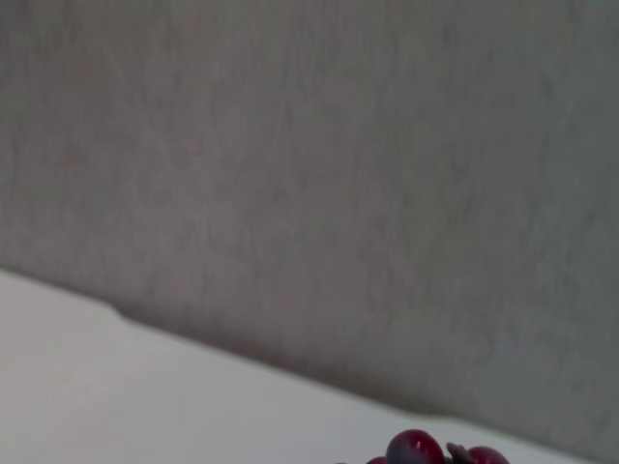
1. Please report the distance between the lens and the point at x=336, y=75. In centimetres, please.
56.9
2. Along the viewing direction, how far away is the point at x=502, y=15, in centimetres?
51.9
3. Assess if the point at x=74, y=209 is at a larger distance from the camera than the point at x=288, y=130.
Yes.
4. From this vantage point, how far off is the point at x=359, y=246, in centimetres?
59.8
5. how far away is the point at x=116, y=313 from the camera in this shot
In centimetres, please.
70.3
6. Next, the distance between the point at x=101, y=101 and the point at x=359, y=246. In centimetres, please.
32.7
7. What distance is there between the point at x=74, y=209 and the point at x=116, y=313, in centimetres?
13.2
